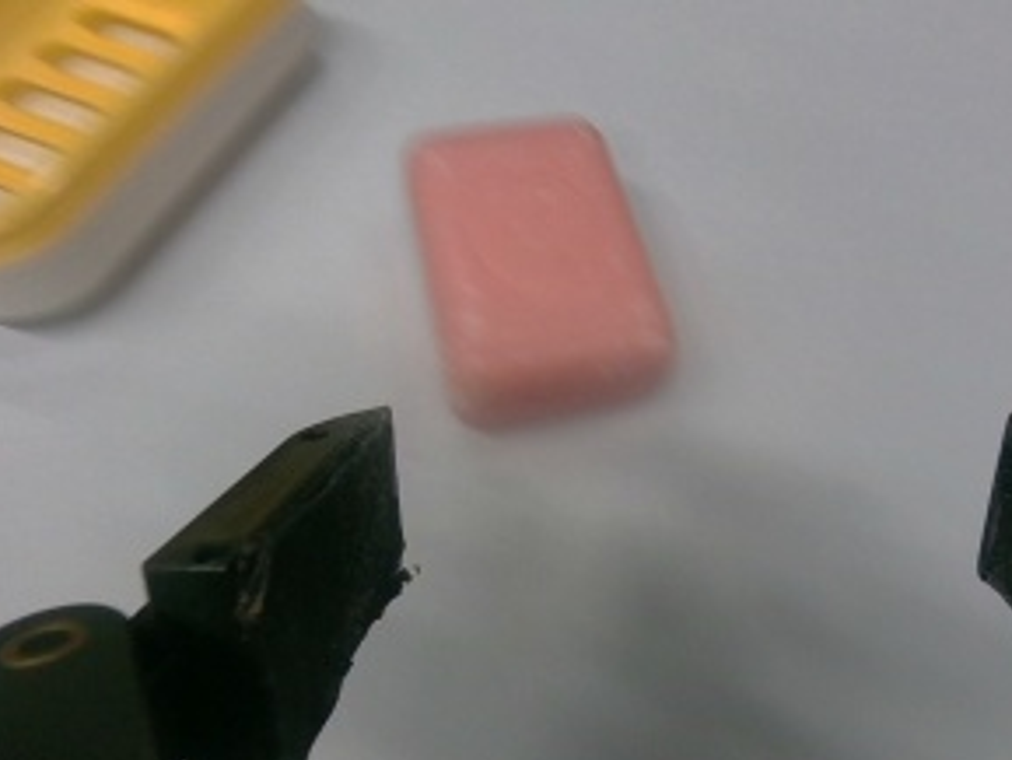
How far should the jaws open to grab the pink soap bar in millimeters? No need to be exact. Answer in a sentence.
It's about 51mm across.

